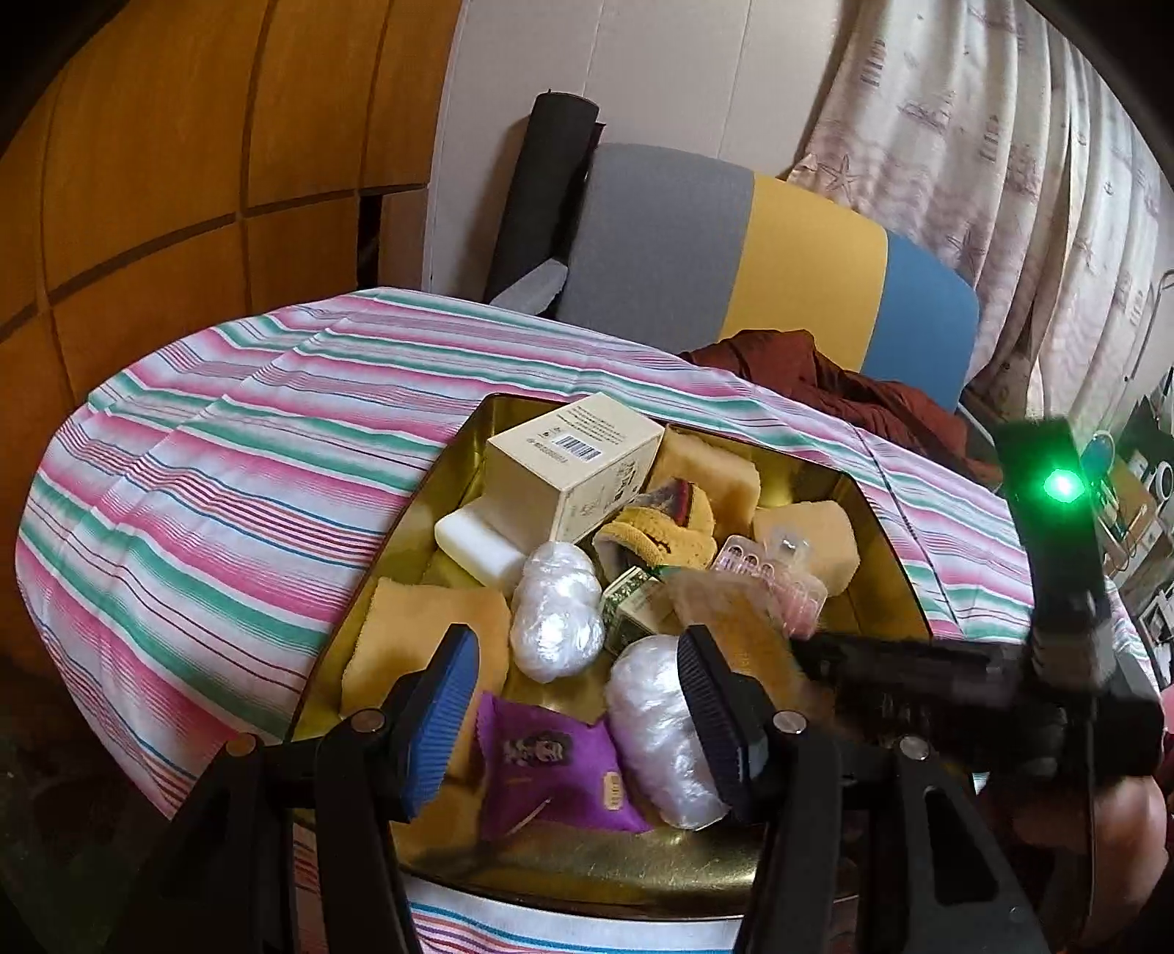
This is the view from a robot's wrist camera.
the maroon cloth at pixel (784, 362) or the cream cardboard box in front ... cream cardboard box
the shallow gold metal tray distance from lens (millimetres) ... 130
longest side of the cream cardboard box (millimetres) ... 109
